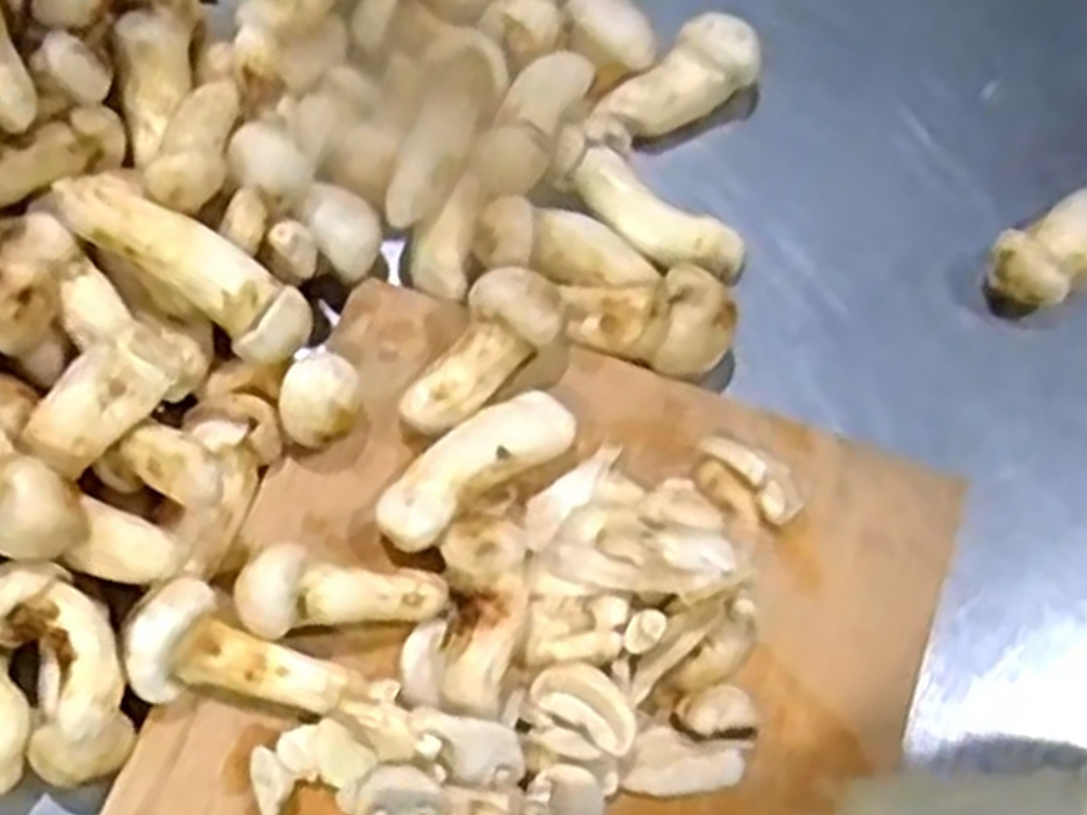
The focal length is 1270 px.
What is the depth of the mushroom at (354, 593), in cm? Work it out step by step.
Edges: (232, 602), (444, 581)
Actual span ≈ 8.4 cm
Span in pixels = √((444 − 232)² + (602 − 581)²) = 213 px
Depth = focal length × actual span / span in pixels = 1270 × 8.4 / 213 = 50.1 cm
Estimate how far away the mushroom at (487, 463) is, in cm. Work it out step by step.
Edges: (378, 532), (566, 407)
Actual span ≈ 9.3 cm
Span in pixels = √((566 − 378)² + (532 − 407)²) = 226 px
Depth = focal length × actual span / span in pixels = 1270 × 9.3 / 226 = 52.3 cm
